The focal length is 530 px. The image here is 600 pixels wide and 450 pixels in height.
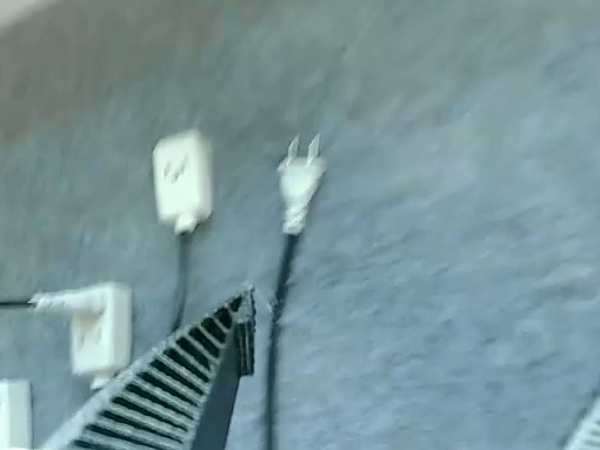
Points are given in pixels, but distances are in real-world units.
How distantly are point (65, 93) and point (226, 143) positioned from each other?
14.4 cm

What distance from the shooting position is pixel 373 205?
282 millimetres

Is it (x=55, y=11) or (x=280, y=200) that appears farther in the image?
(x=55, y=11)

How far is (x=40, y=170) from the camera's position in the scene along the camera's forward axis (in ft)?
1.204

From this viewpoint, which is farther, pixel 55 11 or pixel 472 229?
pixel 55 11

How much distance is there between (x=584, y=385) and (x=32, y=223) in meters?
0.334

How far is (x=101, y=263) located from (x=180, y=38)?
15.9cm

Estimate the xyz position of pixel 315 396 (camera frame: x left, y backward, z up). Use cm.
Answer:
(-0.8, -26.2, -8.5)

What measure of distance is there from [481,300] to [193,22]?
10.05 inches

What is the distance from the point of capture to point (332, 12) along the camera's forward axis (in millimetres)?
324

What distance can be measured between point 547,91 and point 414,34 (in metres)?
0.078

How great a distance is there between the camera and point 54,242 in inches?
13.56

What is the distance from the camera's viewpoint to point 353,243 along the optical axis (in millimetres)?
279

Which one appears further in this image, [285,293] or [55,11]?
[55,11]

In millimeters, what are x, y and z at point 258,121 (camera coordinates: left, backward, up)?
(25, -320, 62)

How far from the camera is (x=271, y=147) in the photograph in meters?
0.312

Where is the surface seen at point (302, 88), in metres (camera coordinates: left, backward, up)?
(-0.002, -0.316, 0.081)

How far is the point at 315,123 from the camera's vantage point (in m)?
0.307

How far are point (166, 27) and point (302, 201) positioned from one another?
0.171m

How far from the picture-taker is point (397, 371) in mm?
254

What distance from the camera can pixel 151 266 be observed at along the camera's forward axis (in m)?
0.315
